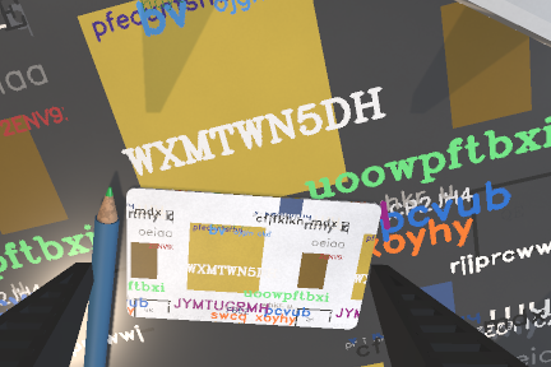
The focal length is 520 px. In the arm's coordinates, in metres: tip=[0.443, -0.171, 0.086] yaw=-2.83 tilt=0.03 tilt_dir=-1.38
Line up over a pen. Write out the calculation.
Pen: at (100, 297)
Where the gripper would land: (231, 205)
Offset right in the image ≈ -0.046 m
Offset up in the image ≈ -0.032 m
Image right, in the arm's axes = (cos(yaw), sin(yaw)) = (cos(-2.83), sin(-2.83)) = (-0.952, -0.307)
Image up, in the arm's axes = (-sin(yaw), cos(yaw)) = (0.307, -0.952)
Move = offset right · image right + offset up · image up = -0.046 · (-0.952, -0.307) + (-0.032) · (0.307, -0.952) = (0.034, 0.045) m
Goal = tip + move = (0.443, -0.171) + (0.034, 0.045) = (0.477, -0.126) m
Length of the move = √(0.034² + 0.045²) = 0.056 m
Already lined up (within 0.02 m)? 0.056 ≥ 0.02, so no
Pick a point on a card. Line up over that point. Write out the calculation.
Card: at (248, 258)
Where the gripper would land: (231, 205)
Offset right in the image ≈ 0.006 m
Offset up in the image ≈ -0.021 m
Image right, in the arm's axes = (cos(yaw), sin(yaw)) = (cos(-2.83), sin(-2.83)) = (-0.952, -0.307)
Image up, in the arm's axes = (-sin(yaw), cos(yaw)) = (0.307, -0.952)
Move = offset right · image right + offset up · image up = 0.006 · (-0.952, -0.307) + (-0.021) · (0.307, -0.952) = (-0.012, 0.018) m
Goal = tip + move = (0.443, -0.171) + (-0.012, 0.018) = (0.431, -0.153) m
Length of the move = √((-0.012)² + 0.018²) = 0.022 m
Already lined up (within 0.02 m)? 0.022 ≥ 0.02, so no
